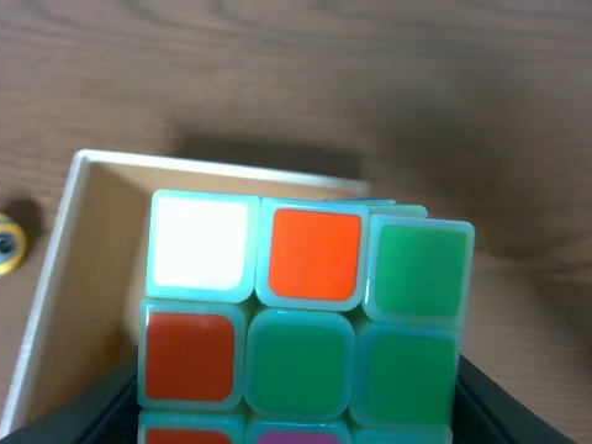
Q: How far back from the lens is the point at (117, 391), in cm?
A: 7.2 cm
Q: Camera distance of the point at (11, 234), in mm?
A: 321 mm
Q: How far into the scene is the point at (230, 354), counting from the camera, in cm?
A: 7.0 cm
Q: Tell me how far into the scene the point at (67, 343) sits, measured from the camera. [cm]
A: 25.3 cm
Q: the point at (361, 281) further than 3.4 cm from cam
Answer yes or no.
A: yes
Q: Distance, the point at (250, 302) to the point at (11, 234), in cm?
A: 33.4 cm
